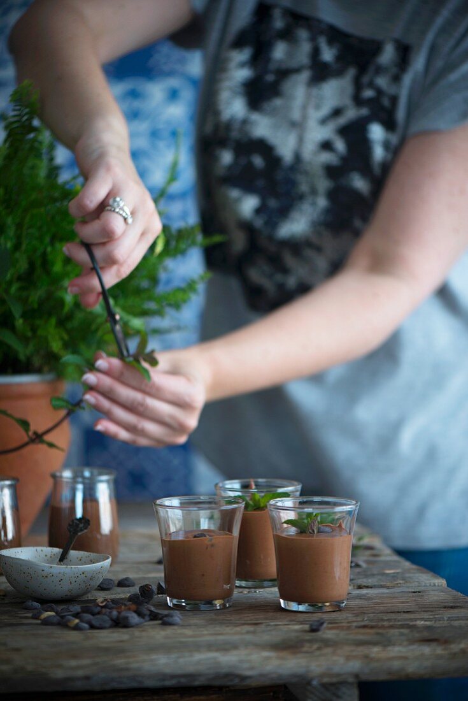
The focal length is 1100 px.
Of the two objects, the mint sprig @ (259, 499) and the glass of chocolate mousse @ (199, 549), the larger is the glass of chocolate mousse.
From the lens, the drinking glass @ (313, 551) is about 788 millimetres away.
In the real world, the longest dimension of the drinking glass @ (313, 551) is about 82 millimetres.
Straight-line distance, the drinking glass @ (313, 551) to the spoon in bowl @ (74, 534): 195 millimetres.
